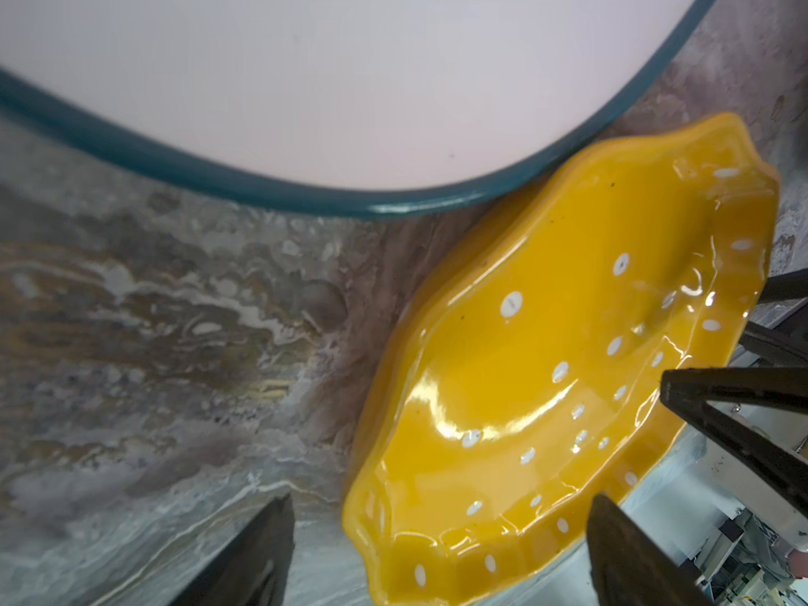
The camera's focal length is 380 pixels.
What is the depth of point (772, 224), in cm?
14.2
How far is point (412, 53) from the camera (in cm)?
6.7
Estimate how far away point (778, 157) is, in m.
0.18
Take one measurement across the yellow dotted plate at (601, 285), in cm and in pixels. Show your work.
Actual span ~ 16.6 cm
Edges: (366, 566), (749, 139)
Span in the image = sqrt((749 - 366)**2 + (566 - 139)**2) = 574 px
